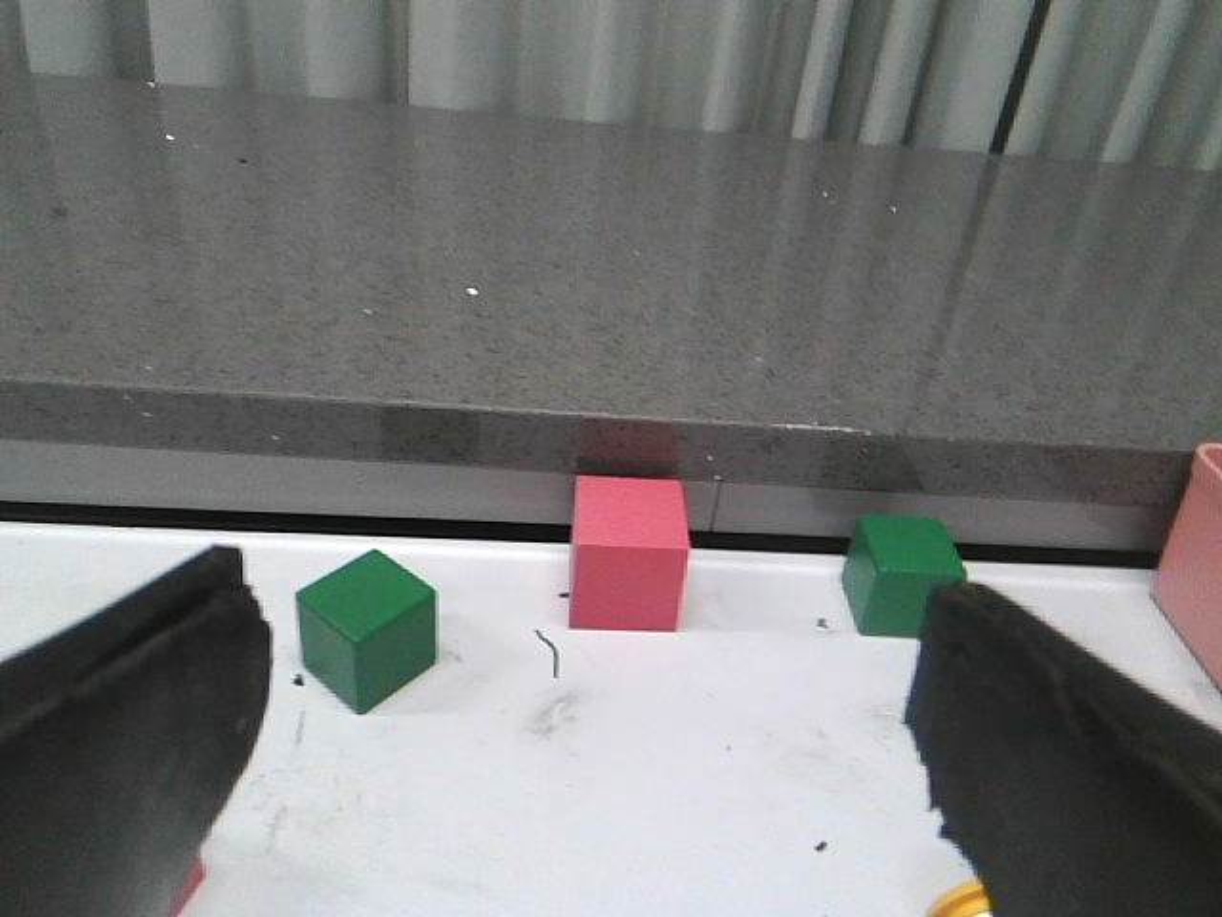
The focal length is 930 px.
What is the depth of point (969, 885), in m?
0.38
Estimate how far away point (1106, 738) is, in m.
0.07
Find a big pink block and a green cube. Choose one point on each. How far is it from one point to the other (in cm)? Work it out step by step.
Big pink block: pixel (631, 520), depth: about 49.4 cm
Green cube: pixel (367, 619), depth: about 43.4 cm
Gap in the image plane: about 12.9 cm
Depth gap = 49.4 - 43.4 = 6.0 cm
Total distance = sqrt(gap in the image plane^2 + depth gap^2) = sqrt(12.9^2 + 6.0^2) = 14.2 cm
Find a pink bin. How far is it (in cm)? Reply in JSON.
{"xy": [1190, 568], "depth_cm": 52.8}
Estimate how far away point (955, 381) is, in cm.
58.6
